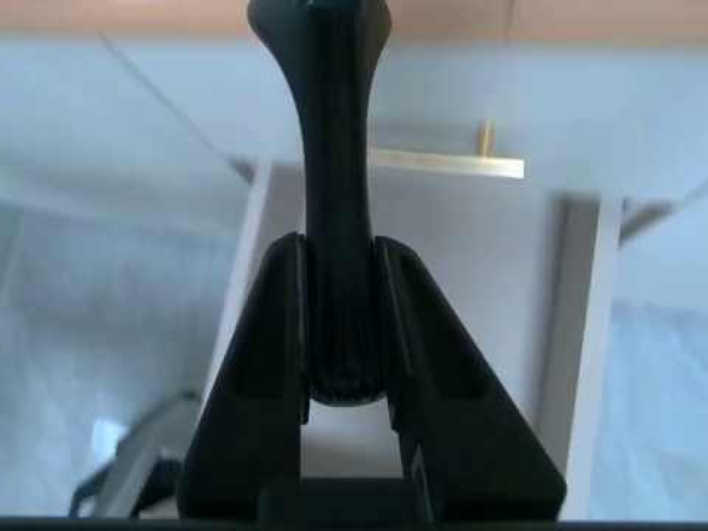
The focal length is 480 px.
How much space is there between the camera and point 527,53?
239mm

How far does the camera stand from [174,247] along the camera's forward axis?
40.96 inches

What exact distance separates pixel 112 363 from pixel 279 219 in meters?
0.713

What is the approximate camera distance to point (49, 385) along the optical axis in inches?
41.67

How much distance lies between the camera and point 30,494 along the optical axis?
1049mm

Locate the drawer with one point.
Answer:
[583,339]

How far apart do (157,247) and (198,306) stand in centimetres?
17.7

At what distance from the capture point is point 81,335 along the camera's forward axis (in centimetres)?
105.5

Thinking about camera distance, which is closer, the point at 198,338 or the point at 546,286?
the point at 546,286

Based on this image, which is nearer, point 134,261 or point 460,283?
point 460,283

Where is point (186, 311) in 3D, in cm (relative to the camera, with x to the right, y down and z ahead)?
(-36.1, 10.0, 100.5)

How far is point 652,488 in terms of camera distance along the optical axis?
819 millimetres

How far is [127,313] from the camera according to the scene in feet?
3.405

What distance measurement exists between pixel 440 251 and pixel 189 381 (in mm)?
632

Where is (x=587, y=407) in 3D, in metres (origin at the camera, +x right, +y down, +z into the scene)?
(0.208, 0.128, 0.455)

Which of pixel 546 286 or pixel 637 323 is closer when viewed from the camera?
pixel 546 286

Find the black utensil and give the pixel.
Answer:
[329,89]

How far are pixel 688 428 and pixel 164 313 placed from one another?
97.3cm

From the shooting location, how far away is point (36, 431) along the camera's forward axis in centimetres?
105.5
